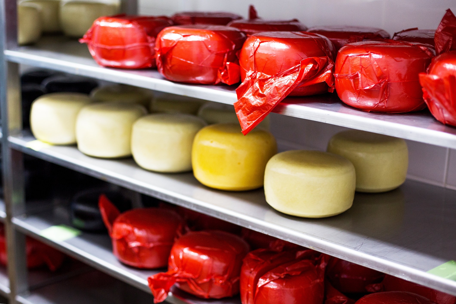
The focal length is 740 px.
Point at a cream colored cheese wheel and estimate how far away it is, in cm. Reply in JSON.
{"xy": [309, 183], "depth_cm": 106.1}
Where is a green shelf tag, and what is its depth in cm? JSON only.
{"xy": [59, 233], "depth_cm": 142.7}
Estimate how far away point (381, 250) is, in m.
0.998
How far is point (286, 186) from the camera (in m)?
1.074
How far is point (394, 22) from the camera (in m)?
1.221
